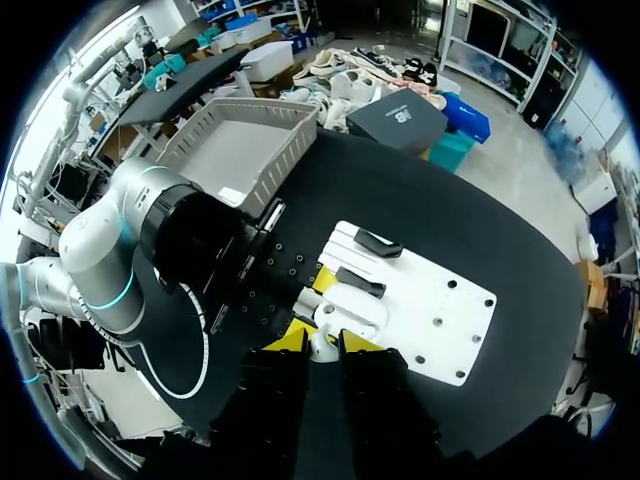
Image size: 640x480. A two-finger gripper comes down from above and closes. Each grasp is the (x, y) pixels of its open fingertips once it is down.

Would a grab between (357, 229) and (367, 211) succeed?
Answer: No

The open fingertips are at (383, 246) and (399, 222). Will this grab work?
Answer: No

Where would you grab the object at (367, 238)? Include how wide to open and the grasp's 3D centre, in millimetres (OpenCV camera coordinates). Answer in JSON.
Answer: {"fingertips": [[370, 260], [382, 236]], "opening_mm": 41, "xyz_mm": [75, -4, 299]}

